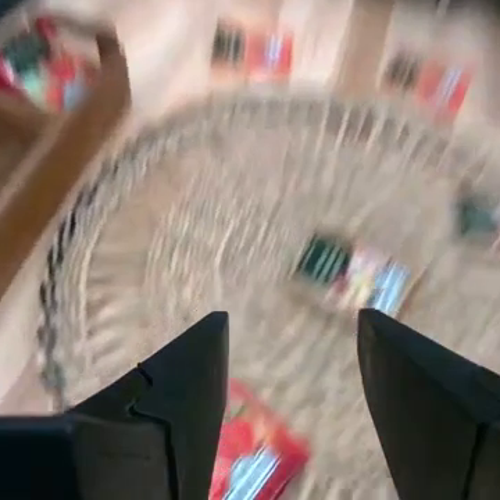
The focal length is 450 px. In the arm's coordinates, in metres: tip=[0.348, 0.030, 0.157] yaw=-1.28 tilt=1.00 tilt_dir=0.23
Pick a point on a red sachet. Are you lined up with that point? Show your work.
Red sachet: at (252, 460)
Spot straight below the gripper: (248, 471)
Offset right in the picture ≈ 0.002 m
Offset up in the picture ≈ 0.006 m
Picture right, in the arm's axes = (cos(yaw), sin(yaw)) = (cos(-1.28), sin(-1.28)) = (0.287, -0.958)
Picture up, in the arm's axes = (-sin(yaw), cos(yaw)) = (0.958, 0.287)
Move = offset right × picture right + offset up × picture up = 0.002 × (0.287, -0.958) + 0.006 × (0.958, 0.287) = (0.006, 0.000) m
New position = tip + move = (0.348, 0.030) + (0.006, 0.000) = (0.354, 0.030) m
Distance to move = √(0.006² + 0.000²) = 0.006 m
Lined up (within 0.02 m)? 0.006 < 0.02, so yes
